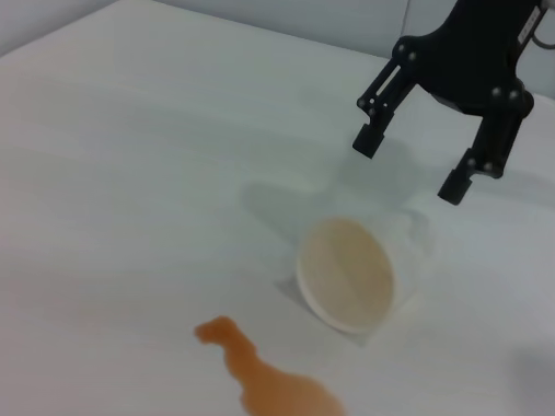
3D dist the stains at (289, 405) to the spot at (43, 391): 12.5 cm
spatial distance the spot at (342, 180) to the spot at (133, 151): 17.8 cm
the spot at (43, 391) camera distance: 33.7 cm
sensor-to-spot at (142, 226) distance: 46.9 cm
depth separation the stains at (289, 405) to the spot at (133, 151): 20.0 cm
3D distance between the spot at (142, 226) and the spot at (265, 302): 11.0 cm
